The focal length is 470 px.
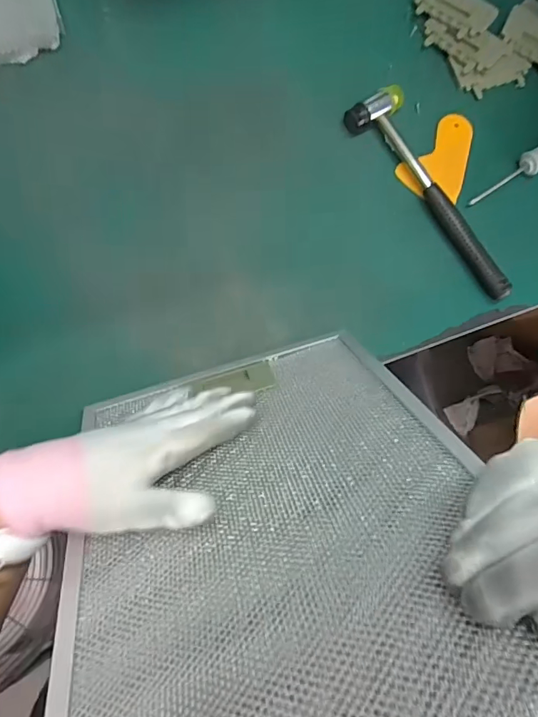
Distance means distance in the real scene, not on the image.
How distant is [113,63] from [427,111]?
1.078 ft

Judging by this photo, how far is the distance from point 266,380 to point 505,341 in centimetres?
94.9

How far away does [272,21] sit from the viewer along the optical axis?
496 mm

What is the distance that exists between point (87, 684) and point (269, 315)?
0.322m

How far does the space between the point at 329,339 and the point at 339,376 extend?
67 mm

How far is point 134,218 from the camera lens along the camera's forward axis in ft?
1.481

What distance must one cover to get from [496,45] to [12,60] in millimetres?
496

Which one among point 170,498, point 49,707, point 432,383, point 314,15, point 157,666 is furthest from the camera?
point 432,383

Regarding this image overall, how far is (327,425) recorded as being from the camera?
348 mm

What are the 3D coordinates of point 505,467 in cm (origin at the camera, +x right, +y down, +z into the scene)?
(10.9, 5.0, 21.4)

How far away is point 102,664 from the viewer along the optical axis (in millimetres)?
246

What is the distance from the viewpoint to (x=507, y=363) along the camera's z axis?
1.158m

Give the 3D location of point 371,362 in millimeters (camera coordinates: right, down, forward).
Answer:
(86, 3, 392)

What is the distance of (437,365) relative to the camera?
1.265 m

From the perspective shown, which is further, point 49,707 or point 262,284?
point 262,284

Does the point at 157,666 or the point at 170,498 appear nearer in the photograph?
the point at 157,666

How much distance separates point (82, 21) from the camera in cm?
47.5

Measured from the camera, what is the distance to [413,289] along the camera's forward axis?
47.4 cm

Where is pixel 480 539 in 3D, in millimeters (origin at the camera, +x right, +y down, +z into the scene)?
(91, 77, 200)

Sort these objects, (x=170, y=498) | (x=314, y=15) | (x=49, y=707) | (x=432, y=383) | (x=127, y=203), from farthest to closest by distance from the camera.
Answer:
(x=432, y=383) > (x=314, y=15) > (x=127, y=203) > (x=170, y=498) > (x=49, y=707)

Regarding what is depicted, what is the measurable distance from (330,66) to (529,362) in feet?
2.939

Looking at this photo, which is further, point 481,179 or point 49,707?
point 481,179

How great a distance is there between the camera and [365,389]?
14.31 inches
